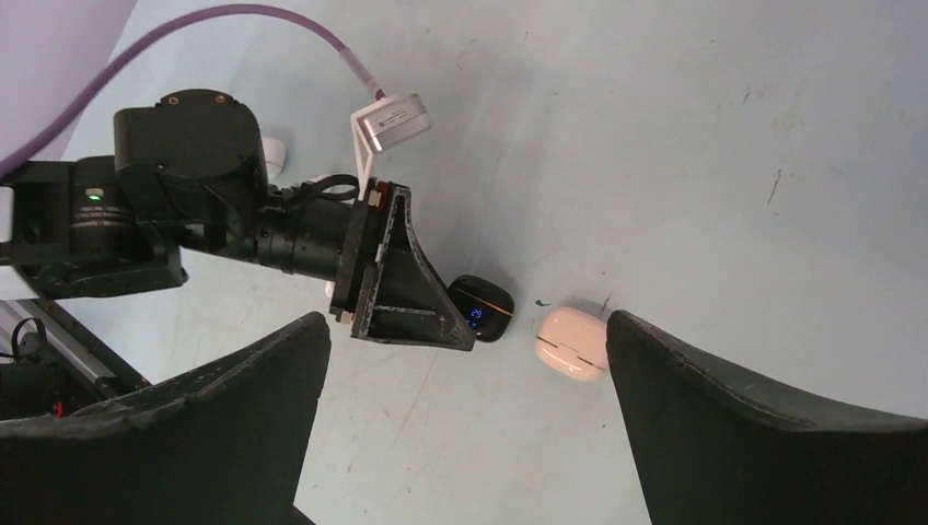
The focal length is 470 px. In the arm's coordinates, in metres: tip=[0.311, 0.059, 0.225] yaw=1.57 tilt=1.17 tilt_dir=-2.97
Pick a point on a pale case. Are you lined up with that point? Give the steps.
Pale case: at (571, 341)
Going straight down, the gripper lands at: (575, 354)
Error right in the picture ≈ -0.002 m
Error up in the picture ≈ 0.009 m
Picture right, in the arm's axes = (cos(yaw), sin(yaw)) = (cos(1.57), sin(1.57)) = (0.001, 1.000)
Picture up, in the arm's axes = (-sin(yaw), cos(yaw)) = (-1.000, 0.001)
Move = error right × picture right + error up × picture up = -0.002 × (0.001, 1.000) + 0.009 × (-1.000, 0.001) = (-0.009, -0.002) m
Target = tip + move = (0.311, 0.059) + (-0.009, -0.002) = (0.302, 0.057) m
Length of the move = √((-0.009)² + (-0.002)²) = 0.009 m
Lined up (within 0.02 m)? 0.009 < 0.02, so yes
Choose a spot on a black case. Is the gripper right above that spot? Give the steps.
Black case: at (484, 307)
Going straight down, the gripper lands at: (575, 354)
Error right in the picture ≈ -0.066 m
Error up in the picture ≈ 0.037 m
Picture right, in the arm's axes = (cos(yaw), sin(yaw)) = (cos(1.57), sin(1.57)) = (0.001, 1.000)
Picture up, in the arm's axes = (-sin(yaw), cos(yaw)) = (-1.000, 0.001)
Move = error right × picture right + error up × picture up = -0.066 × (0.001, 1.000) + 0.037 × (-1.000, 0.001) = (-0.037, -0.066) m
Target = tip + move = (0.311, 0.059) + (-0.037, -0.066) = (0.274, -0.007) m
Length of the move = √((-0.037)² + (-0.066)²) = 0.076 m
Lined up (within 0.02 m)? 0.076 ≥ 0.02, so no
